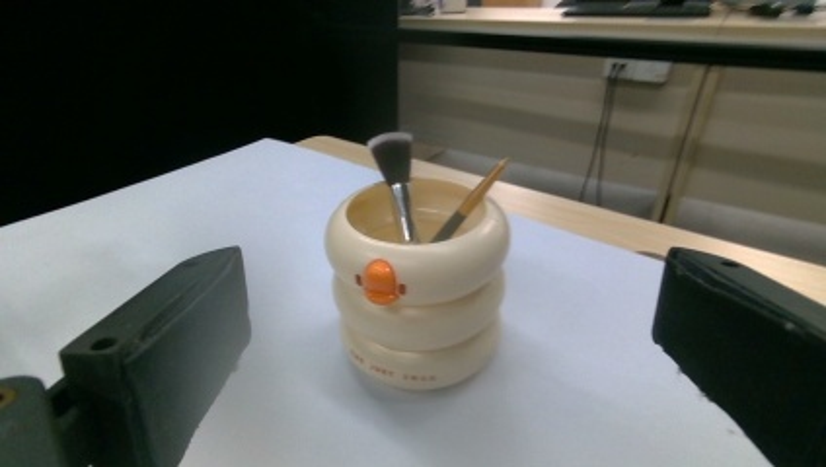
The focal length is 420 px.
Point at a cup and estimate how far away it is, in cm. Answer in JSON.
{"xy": [417, 292], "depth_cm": 20.1}
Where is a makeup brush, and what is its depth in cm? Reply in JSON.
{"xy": [388, 144], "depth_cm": 25.1}
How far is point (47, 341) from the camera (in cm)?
29.5
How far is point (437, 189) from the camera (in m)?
0.27
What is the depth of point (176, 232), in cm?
41.9
